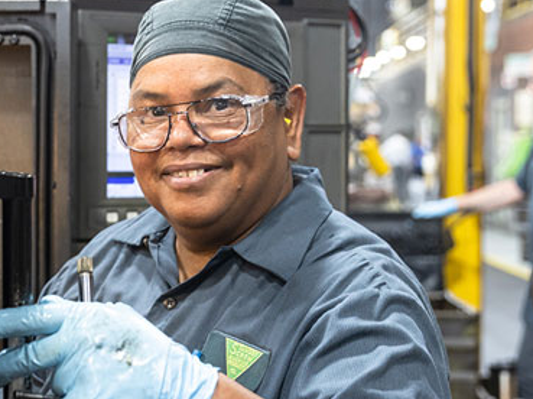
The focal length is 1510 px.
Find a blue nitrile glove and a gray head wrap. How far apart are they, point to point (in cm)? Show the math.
Blue nitrile glove: at (103, 367), depth ≈ 146.1 cm
Gray head wrap: at (215, 32), depth ≈ 167.7 cm
Offset across the image ≈ 38.9 cm
Depth offset = 167.7 − 146.1 = 21.6 cm
Straight-line distance = √(offset across the image² + depth offset²) = √(38.9² + 21.6²) = 44.5 cm
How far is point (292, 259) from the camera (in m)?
1.638
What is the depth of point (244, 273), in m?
1.687
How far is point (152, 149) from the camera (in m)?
1.713
